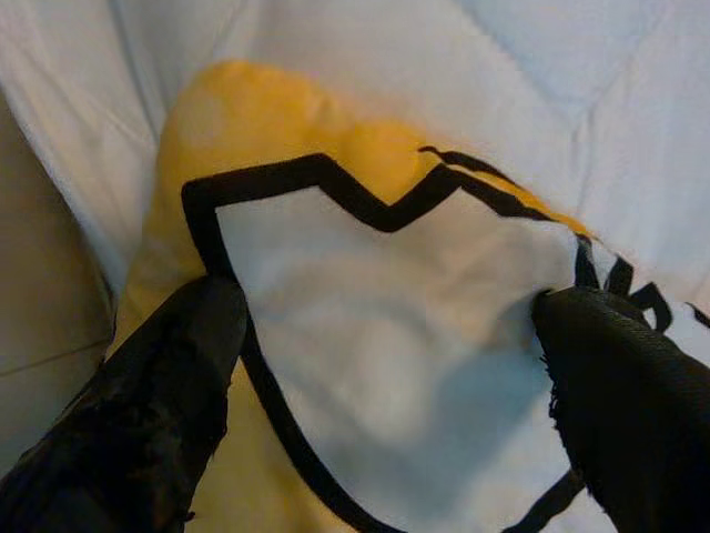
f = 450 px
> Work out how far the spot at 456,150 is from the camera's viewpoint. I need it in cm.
The camera is 10.2 centimetres from the spot at 456,150.
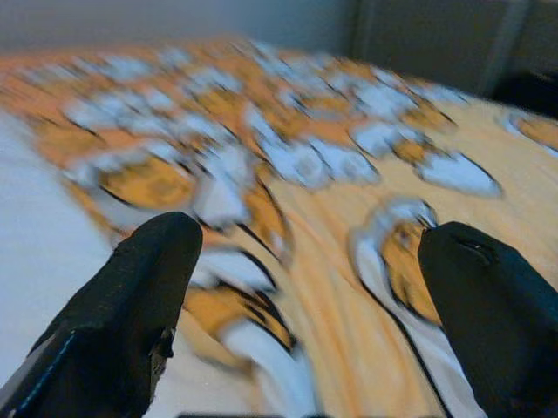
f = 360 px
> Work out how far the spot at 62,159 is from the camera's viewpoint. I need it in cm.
The camera is 50.4 centimetres from the spot at 62,159.
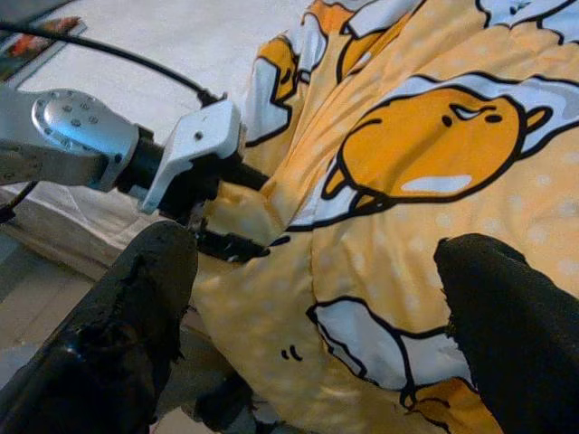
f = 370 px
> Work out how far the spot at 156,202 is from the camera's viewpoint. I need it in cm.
The camera is 24.9 centimetres from the spot at 156,202.
